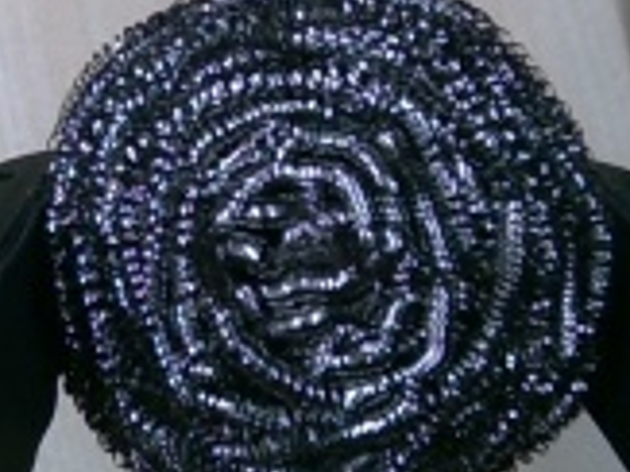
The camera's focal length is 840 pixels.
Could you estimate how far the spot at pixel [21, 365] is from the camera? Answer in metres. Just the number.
0.075
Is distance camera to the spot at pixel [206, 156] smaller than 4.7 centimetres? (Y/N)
N
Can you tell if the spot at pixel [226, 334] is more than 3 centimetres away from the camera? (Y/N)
Y
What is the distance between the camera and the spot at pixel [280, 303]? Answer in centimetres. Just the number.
6.5
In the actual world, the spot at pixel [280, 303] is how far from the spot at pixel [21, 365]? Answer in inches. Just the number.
1.1
